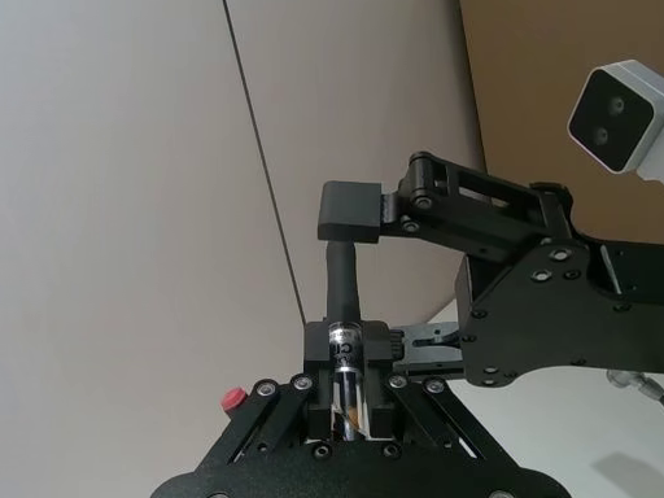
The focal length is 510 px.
Please tell me the depth of the spot at (x=42, y=335) as seen from the camera.
=> 34.0 centimetres
So how far away from us is the pen located at (x=341, y=306) in this picture?
=> 16.8 centimetres
depth from camera for the spot at (x=3, y=305)
=> 32.2 centimetres
